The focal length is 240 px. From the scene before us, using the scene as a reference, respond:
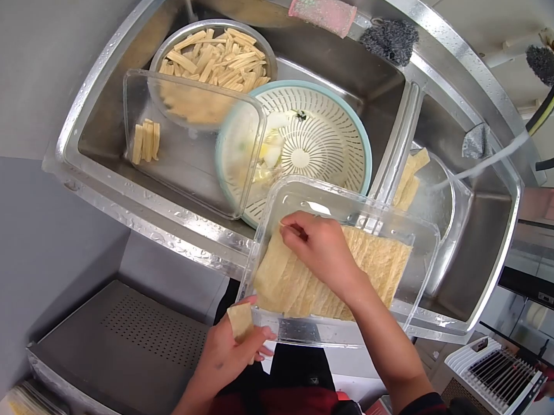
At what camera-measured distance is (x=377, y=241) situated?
364 millimetres

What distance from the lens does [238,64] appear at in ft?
1.445

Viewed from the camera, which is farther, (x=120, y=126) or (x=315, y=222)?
(x=120, y=126)

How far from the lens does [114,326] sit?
66.3cm

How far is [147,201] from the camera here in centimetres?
32.7

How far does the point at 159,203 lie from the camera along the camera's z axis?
332mm

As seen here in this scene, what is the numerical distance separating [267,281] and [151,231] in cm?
19.1

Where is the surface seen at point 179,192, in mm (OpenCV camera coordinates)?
(-198, -31, 454)

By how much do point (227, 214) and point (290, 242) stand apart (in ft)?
0.603

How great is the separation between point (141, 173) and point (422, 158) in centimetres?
66.5

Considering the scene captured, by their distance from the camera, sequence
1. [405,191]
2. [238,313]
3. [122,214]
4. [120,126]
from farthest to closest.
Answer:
[405,191], [120,126], [122,214], [238,313]

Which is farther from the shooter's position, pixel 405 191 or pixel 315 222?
pixel 405 191

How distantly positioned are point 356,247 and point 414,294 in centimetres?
49.8

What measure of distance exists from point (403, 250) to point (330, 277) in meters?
0.194

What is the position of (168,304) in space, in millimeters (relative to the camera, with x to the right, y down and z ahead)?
(-521, 482, 1006)

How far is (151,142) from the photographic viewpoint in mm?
456

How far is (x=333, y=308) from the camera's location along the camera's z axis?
36.4 cm

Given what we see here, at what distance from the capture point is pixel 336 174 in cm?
48.2

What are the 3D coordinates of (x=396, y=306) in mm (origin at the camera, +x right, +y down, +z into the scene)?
(241, 197, 403)

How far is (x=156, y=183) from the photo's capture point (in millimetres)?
458

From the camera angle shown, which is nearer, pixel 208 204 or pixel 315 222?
pixel 315 222

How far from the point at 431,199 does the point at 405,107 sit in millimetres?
269

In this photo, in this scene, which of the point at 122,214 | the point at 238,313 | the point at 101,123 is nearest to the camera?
the point at 238,313
